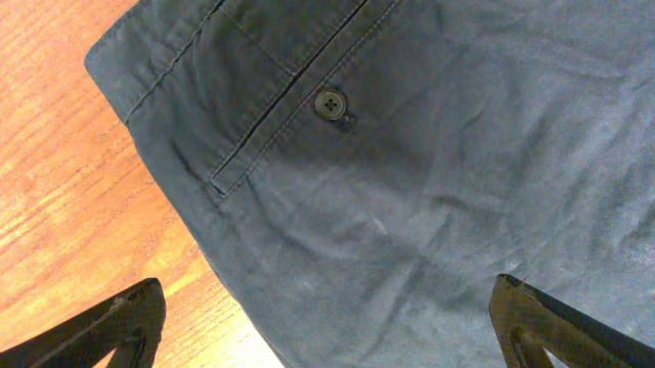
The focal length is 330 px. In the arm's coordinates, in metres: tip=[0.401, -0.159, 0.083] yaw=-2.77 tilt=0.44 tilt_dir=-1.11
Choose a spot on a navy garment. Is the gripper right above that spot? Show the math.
Navy garment: pixel (362, 219)
Going straight down, the gripper lands at: (331, 253)
Gap right in the picture ≈ 0.015 m
Gap up in the picture ≈ 0.018 m
Picture right, in the arm's axes = (cos(yaw), sin(yaw)) = (cos(-2.77), sin(-2.77)) = (-0.932, -0.363)
Picture up, in the arm's axes = (-sin(yaw), cos(yaw)) = (0.363, -0.932)
Move = gap right × picture right + gap up × picture up = 0.015 × (-0.932, -0.363) + 0.018 × (0.363, -0.932) = (-0.007, -0.022) m
New position = tip + move = (0.401, -0.159) + (-0.007, -0.022) = (0.394, -0.181) m
Distance to move = √((-0.007)² + (-0.022)²) = 0.023 m
Lined up (within 0.02 m)? 0.023 ≥ 0.02, so no
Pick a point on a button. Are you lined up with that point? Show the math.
Button: pixel (331, 102)
Going straight down, the gripper lands at: (331, 253)
Gap right in the picture ≈ -0.001 m
Gap up in the picture ≈ 0.075 m
Picture right, in the arm's axes = (cos(yaw), sin(yaw)) = (cos(-2.77), sin(-2.77)) = (-0.932, -0.363)
Picture up, in the arm's axes = (-sin(yaw), cos(yaw)) = (0.363, -0.932)
Move = gap right × picture right + gap up × picture up = -0.001 × (-0.932, -0.363) + 0.075 × (0.363, -0.932) = (0.028, -0.070) m
New position = tip + move = (0.401, -0.159) + (0.028, -0.070) = (0.429, -0.229) m
Distance to move = √(0.028² + (-0.070)²) = 0.075 m
Lined up (within 0.02 m)? 0.075 ≥ 0.02, so no
